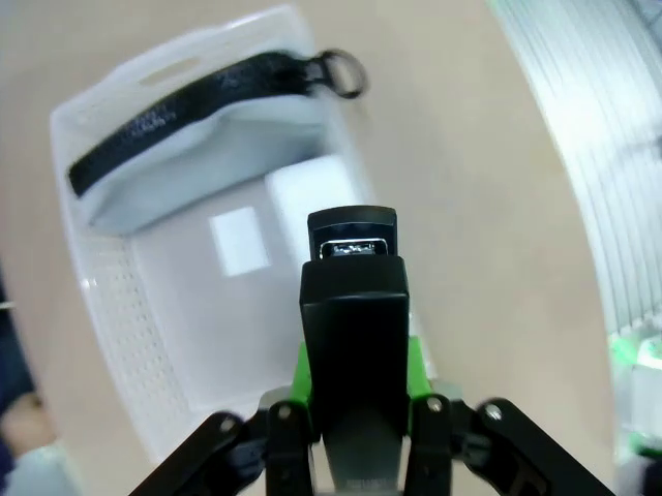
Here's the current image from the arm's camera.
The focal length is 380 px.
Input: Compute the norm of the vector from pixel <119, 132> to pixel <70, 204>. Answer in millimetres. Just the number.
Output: 75
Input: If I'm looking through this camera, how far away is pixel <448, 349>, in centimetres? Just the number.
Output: 30.6
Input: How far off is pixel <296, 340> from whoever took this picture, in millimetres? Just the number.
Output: 305
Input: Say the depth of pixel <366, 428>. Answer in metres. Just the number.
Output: 0.113
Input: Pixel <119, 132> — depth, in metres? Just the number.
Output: 0.211
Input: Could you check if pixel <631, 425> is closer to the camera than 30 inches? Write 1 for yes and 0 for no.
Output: 1
